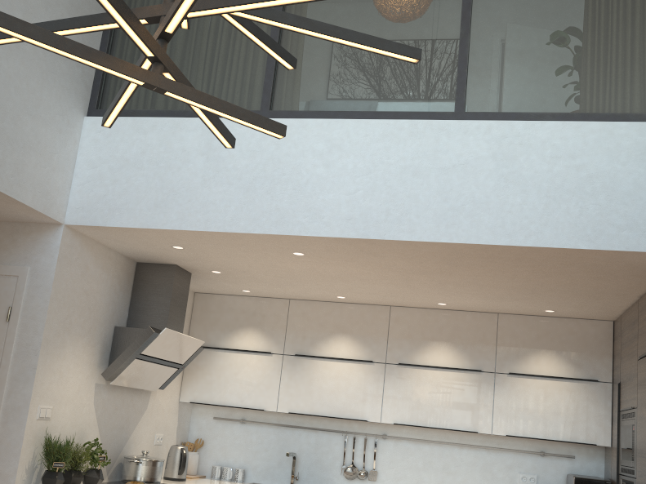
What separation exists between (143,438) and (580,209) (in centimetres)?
362

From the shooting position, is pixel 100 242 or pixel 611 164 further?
pixel 100 242

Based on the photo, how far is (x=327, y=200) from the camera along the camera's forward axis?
13.3 feet

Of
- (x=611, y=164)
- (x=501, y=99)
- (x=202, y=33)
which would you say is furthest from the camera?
(x=202, y=33)

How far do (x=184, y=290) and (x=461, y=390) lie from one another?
227 cm

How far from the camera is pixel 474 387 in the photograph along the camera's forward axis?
562 centimetres

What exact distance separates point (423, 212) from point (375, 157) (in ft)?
1.39

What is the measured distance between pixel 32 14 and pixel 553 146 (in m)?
2.91

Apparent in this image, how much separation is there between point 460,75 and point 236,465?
151 inches

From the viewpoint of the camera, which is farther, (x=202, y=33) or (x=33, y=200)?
(x=202, y=33)

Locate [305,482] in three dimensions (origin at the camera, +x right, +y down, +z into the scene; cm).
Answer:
(-15, 202, 600)

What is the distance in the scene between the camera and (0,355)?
4219 mm

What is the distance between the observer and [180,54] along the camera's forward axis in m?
4.56

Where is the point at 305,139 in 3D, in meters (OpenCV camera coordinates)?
(-0.10, -0.58, 4.17)

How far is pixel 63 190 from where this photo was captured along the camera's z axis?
171 inches

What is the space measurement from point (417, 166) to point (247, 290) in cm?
240

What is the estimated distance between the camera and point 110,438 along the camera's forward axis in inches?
197

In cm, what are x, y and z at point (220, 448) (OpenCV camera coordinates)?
(-89, 179, 623)

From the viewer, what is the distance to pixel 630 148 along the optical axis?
12.4ft

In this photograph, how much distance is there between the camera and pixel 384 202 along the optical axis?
3.97 m

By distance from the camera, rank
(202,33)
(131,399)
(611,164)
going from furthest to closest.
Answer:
(131,399) → (202,33) → (611,164)

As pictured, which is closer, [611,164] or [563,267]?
[611,164]

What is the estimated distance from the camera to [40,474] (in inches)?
166
